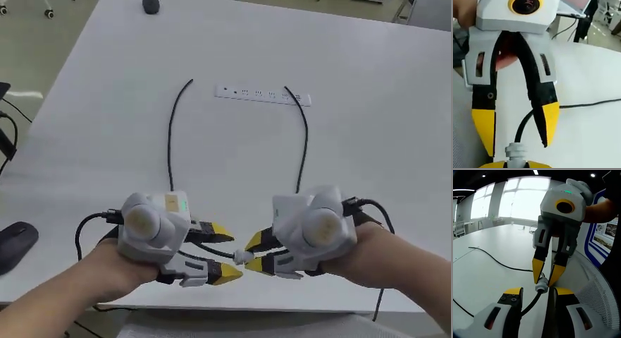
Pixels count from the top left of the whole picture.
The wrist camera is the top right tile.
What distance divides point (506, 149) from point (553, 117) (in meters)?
0.059

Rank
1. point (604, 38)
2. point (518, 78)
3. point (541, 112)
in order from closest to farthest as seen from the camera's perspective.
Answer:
point (541, 112), point (518, 78), point (604, 38)

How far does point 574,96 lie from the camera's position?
35.7 centimetres

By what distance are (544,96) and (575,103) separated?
232 mm

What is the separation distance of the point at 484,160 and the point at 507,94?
17.7cm

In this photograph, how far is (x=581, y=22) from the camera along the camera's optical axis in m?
0.628

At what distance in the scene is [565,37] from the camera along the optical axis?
6.194ft

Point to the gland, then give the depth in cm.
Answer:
[517, 158], 10.3 cm

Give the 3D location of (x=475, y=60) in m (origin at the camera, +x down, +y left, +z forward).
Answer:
(-0.025, 0.058, 0.111)

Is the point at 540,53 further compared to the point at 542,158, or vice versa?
the point at 542,158

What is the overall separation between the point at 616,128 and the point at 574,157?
0.566ft

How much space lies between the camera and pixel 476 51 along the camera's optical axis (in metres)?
0.112

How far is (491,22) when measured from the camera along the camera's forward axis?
0.104 meters

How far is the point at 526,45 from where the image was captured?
5.32 inches

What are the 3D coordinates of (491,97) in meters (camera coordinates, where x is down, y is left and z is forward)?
(0.013, 0.042, 0.112)

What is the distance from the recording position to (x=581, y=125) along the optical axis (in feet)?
0.976

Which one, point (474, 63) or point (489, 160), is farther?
point (489, 160)

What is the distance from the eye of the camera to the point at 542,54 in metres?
0.141
